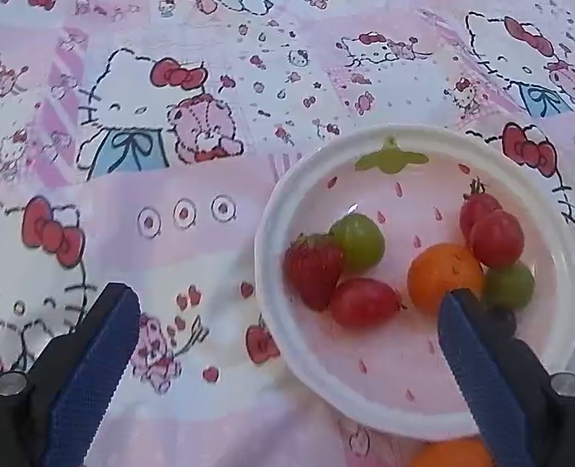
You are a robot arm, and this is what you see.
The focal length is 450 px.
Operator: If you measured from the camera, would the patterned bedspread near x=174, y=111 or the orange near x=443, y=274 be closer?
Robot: orange
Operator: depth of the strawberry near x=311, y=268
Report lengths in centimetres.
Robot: 23.2
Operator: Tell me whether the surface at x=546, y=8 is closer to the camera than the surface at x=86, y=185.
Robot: no
